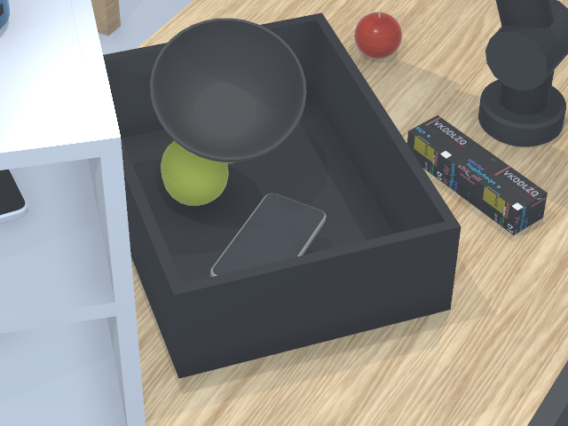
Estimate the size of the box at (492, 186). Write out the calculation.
True size ~ 18.4 cm
Edge pixels: (413, 128), (538, 219)
Size in the image = sqrt((538 - 413)**2 + (219 - 128)**2) = 155 px
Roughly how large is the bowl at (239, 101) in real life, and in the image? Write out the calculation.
True size ~ 16.6 cm
Edge pixels: (174, 36), (280, 142)
Size in the image = sqrt((280 - 174)**2 + (142 - 36)**2) = 150 px
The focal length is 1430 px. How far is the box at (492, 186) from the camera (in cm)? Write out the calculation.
Depth = focal length * true size / size in the image = 1430 * 18.4 / 155 = 169.8 cm
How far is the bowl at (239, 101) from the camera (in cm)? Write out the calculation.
Depth = focal length * true size / size in the image = 1430 * 16.6 / 150 = 158.3 cm
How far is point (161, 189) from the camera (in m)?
1.652
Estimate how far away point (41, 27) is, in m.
1.058
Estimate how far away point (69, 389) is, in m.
1.207
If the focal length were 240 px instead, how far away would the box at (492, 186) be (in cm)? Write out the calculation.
Depth = focal length * true size / size in the image = 240 * 18.4 / 155 = 28.5 cm
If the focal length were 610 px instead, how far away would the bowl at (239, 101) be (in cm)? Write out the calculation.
Depth = focal length * true size / size in the image = 610 * 16.6 / 150 = 67.5 cm
